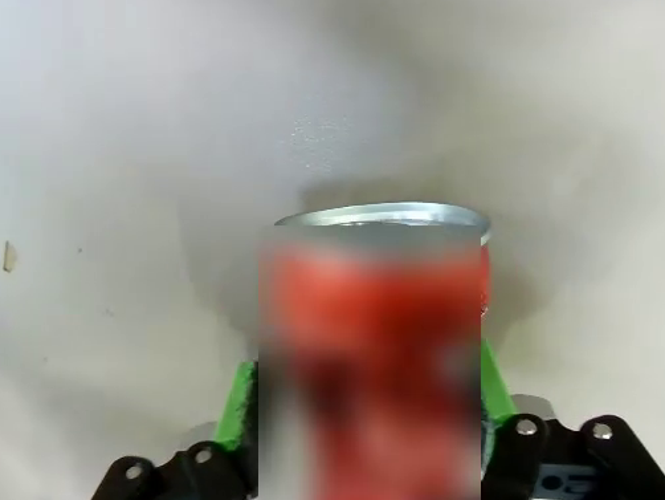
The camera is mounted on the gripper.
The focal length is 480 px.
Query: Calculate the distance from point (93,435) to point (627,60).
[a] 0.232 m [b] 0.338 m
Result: a
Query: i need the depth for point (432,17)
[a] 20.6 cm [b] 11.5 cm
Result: b
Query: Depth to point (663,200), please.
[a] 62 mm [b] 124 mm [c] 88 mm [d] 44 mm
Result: b
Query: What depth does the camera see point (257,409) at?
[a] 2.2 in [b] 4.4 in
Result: b
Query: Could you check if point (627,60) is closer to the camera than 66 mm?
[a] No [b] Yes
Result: a
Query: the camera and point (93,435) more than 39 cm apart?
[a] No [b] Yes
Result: a
